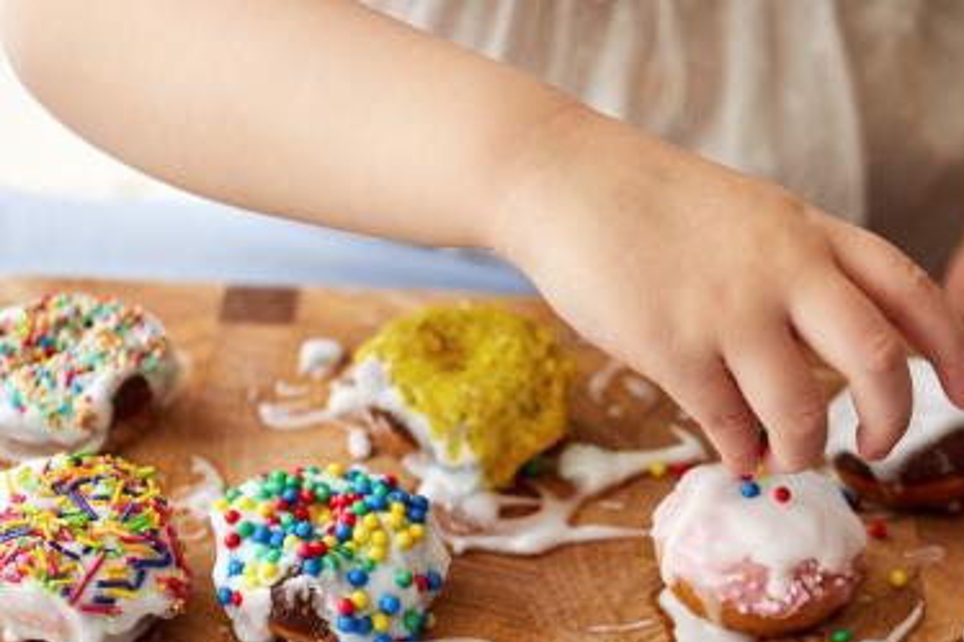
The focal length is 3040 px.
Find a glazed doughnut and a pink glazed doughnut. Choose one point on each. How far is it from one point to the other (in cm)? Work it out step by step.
Glazed doughnut: at (462, 393), depth ≈ 67.6 cm
Pink glazed doughnut: at (759, 547), depth ≈ 64.3 cm
Offset across the image ≈ 7.5 cm
Depth offset = 67.6 − 64.3 = 3.3 cm
Distance = √(offset across the image² + depth offset²) = √(7.5² + 3.3²) = 8.2 cm
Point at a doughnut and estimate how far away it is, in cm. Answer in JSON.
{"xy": [326, 560], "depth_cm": 63.0}
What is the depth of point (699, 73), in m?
0.787
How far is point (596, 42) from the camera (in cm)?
77.0
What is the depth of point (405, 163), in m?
0.640
